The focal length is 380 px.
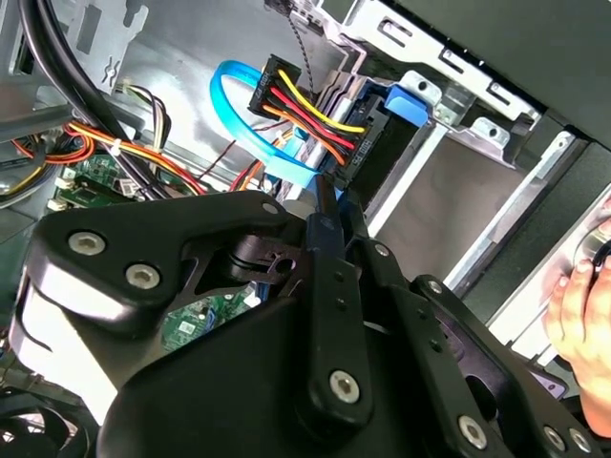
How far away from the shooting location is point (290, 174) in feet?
0.541

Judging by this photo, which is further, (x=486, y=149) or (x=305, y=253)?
(x=486, y=149)

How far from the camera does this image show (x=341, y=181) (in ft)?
0.521

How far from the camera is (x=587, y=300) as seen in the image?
0.352 meters

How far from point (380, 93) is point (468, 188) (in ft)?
0.320

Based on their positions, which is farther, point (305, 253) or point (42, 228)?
point (305, 253)

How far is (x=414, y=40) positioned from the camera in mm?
129

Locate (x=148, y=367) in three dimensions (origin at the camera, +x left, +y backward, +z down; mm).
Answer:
(26, -62, 23)

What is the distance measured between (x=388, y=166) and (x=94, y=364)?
13.2 cm

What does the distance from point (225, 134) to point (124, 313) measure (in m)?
0.256

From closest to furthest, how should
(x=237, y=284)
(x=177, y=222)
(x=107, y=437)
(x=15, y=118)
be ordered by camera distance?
(x=107, y=437) < (x=177, y=222) < (x=237, y=284) < (x=15, y=118)

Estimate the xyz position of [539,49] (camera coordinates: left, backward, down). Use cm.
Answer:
(-8.0, -12.6, -6.0)

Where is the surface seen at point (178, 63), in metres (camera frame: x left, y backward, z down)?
(0.095, -0.281, -0.123)

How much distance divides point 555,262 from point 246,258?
36.9 centimetres

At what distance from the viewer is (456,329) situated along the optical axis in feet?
0.343

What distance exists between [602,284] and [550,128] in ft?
0.910

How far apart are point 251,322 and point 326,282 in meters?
0.021

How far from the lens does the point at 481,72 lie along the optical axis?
134 millimetres

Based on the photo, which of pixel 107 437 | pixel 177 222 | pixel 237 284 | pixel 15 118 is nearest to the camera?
pixel 107 437

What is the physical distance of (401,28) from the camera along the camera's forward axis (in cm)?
12.7

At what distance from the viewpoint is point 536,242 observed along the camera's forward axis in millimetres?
156

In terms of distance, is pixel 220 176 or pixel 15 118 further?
pixel 220 176

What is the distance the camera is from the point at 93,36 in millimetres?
220
